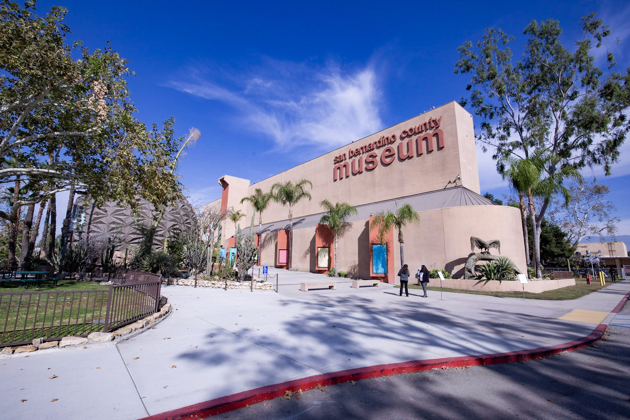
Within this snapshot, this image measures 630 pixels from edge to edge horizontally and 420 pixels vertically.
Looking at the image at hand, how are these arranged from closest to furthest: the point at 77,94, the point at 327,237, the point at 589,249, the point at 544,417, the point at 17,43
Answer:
the point at 544,417
the point at 17,43
the point at 77,94
the point at 327,237
the point at 589,249

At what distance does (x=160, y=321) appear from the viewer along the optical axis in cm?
799

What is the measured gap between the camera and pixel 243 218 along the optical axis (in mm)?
51844

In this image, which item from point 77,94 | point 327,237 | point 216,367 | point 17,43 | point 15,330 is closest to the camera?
point 216,367

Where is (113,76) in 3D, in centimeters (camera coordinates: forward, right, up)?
(1317, -882, 584)

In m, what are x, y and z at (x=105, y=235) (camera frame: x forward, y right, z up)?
(29.02, -20.19, -2.47)

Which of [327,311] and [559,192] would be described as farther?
[559,192]

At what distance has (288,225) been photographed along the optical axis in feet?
121

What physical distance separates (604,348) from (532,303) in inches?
266

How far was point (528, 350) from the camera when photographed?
5879 millimetres

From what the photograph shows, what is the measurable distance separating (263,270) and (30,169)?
1043 centimetres

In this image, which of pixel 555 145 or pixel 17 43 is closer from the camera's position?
pixel 17 43

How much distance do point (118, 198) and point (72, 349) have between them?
10164 mm

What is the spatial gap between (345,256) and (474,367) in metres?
21.6

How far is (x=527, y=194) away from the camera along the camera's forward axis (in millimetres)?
18906

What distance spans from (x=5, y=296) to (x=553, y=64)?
38243 mm

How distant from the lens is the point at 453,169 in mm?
23094

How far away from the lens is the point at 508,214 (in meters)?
19.8

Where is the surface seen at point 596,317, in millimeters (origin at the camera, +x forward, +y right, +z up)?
(9781, 9151, -3496)

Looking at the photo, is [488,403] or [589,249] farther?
[589,249]

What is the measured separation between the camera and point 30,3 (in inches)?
422

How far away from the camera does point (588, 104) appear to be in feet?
78.1

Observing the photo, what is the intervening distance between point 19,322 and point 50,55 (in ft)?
29.6
